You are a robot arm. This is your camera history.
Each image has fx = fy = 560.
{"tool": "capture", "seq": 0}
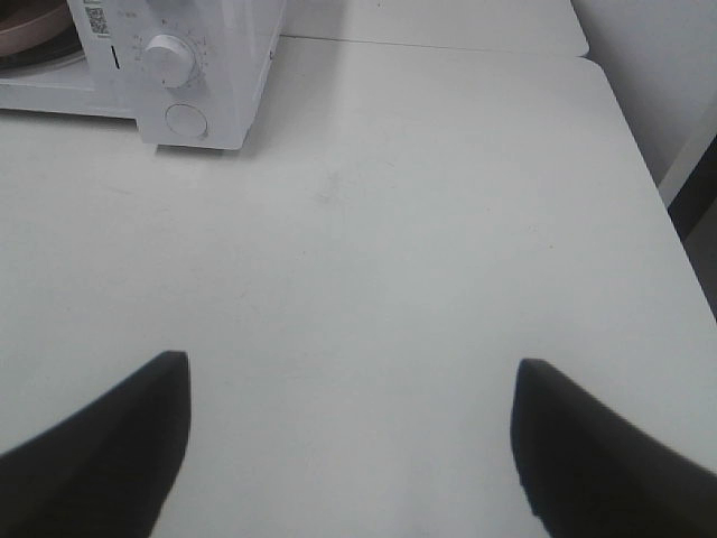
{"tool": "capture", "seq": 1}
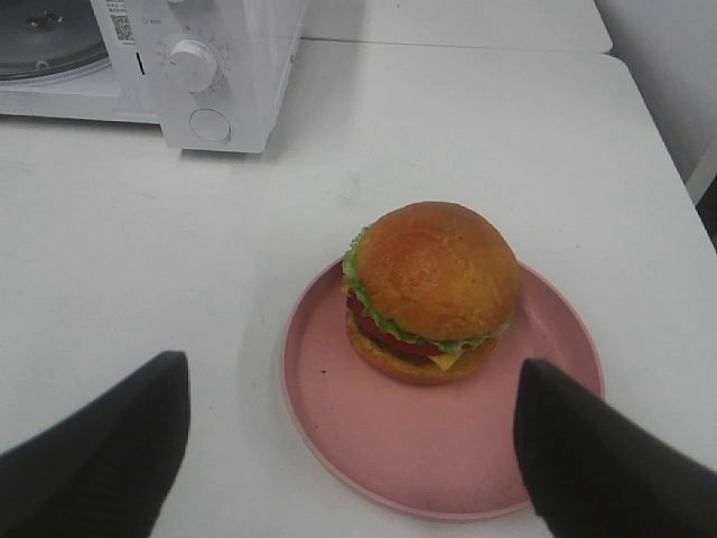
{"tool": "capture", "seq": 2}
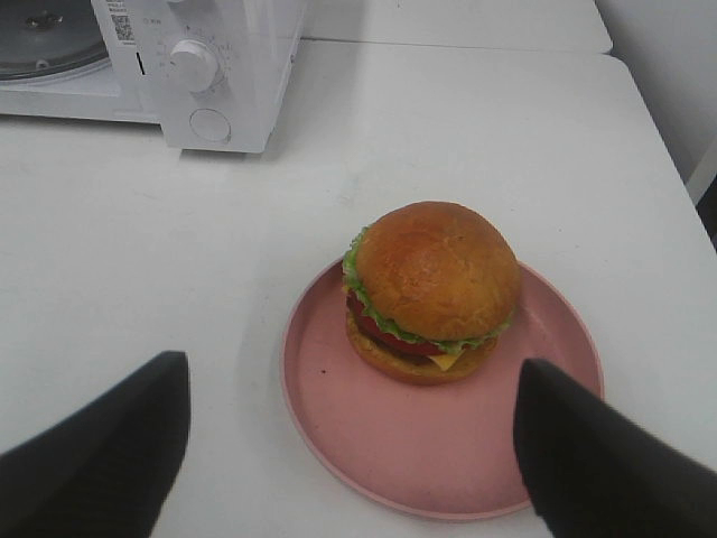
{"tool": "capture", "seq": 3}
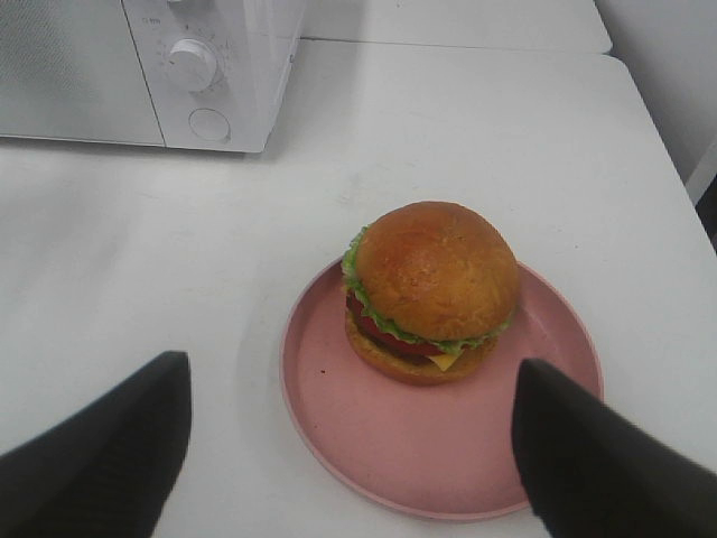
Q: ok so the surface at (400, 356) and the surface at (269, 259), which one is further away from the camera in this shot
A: the surface at (269, 259)
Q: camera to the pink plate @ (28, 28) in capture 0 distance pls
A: 518 millimetres
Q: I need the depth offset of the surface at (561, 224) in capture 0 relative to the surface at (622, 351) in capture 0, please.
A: 83 millimetres
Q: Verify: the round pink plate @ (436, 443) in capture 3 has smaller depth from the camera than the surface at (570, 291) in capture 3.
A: yes
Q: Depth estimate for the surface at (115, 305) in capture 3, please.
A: 419 millimetres
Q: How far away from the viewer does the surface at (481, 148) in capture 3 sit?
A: 546 millimetres
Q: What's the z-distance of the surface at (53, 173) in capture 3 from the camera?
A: 519 millimetres
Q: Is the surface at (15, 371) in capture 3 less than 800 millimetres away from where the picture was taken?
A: yes
